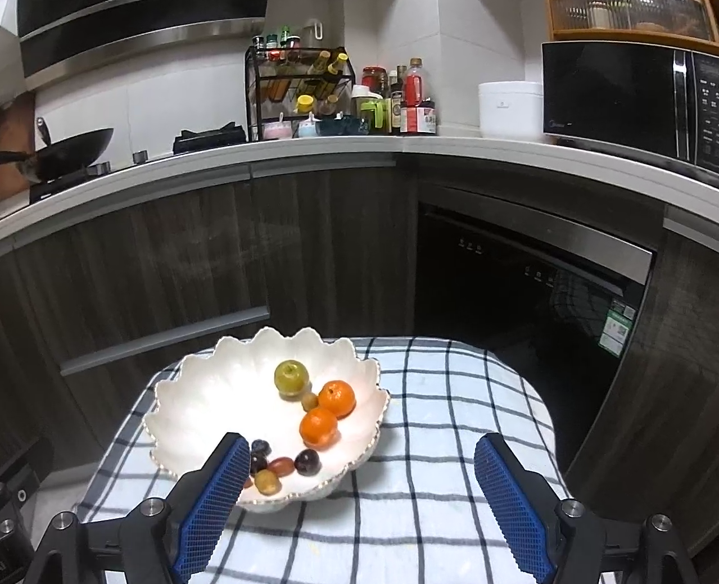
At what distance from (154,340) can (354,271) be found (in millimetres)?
535

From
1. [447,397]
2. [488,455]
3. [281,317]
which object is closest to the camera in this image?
[488,455]

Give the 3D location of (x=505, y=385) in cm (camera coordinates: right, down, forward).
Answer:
(20.8, 12.8, 44.8)

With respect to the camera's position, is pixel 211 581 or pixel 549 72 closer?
pixel 211 581

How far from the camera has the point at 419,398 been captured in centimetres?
44.3

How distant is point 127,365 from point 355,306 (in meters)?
0.626

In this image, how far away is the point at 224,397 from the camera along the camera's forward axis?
0.432 metres

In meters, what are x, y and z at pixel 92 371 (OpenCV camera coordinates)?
(-0.668, 0.171, 0.658)

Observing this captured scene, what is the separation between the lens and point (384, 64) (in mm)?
1076

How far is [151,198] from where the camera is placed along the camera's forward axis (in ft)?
2.021

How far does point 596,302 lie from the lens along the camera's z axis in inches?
17.96

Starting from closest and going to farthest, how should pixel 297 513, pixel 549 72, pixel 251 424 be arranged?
pixel 297 513 → pixel 251 424 → pixel 549 72

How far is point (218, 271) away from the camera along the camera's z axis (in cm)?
74.5

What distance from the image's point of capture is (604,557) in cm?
4.7

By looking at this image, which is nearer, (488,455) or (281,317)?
(488,455)

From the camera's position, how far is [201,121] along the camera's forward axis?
104.9 cm

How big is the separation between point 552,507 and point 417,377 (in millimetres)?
424

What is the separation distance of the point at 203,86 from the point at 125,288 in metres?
0.811

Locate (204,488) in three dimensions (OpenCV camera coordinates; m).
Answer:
(-0.042, 0.051, 0.075)

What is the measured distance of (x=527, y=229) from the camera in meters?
0.564

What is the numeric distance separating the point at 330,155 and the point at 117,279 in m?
0.555

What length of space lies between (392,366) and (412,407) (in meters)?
0.092

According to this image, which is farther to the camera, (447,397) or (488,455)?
(447,397)
